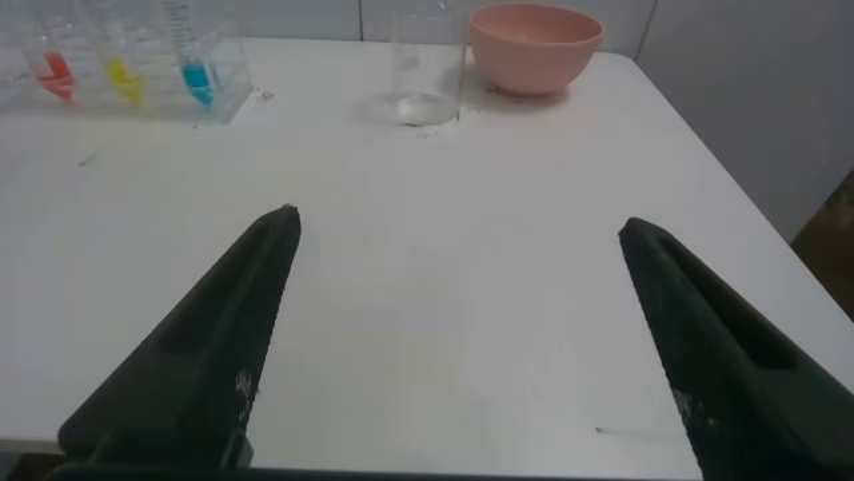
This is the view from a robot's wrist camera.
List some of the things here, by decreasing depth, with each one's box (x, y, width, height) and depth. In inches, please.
- pink bowl: [470, 4, 134, 92]; 16.9 in
- clear graduated tube: [11, 0, 64, 102]; 16.9 in
- clear glass beaker: [391, 0, 75, 126]; 16.4 in
- clear graduated tube: [77, 0, 67, 107]; 15.8 in
- clear graduated tube: [157, 0, 57, 106]; 15.7 in

